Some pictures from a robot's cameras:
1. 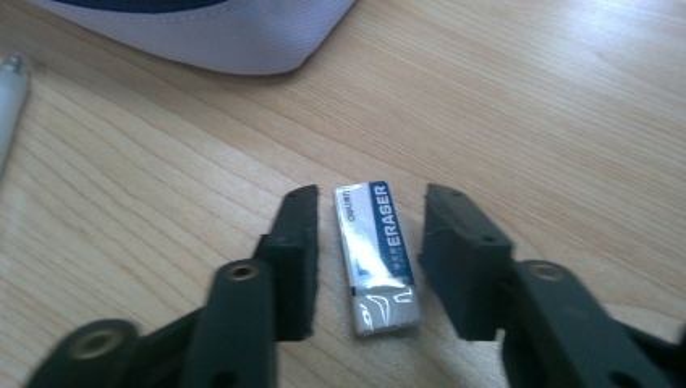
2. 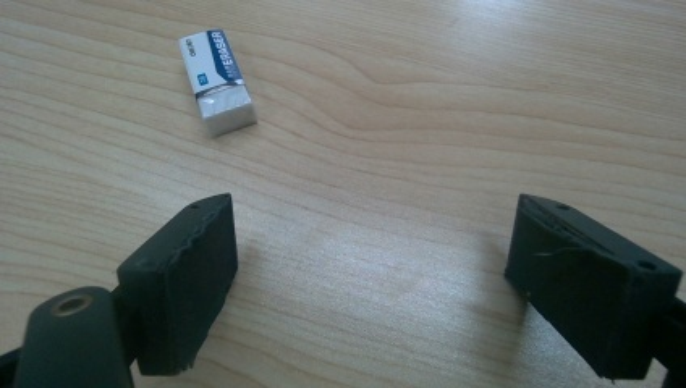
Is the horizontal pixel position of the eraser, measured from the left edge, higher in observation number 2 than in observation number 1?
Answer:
no
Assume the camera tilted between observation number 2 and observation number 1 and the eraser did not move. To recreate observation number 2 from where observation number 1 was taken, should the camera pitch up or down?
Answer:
down
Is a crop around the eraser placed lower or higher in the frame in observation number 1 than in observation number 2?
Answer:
lower
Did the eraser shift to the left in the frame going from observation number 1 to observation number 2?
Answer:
yes
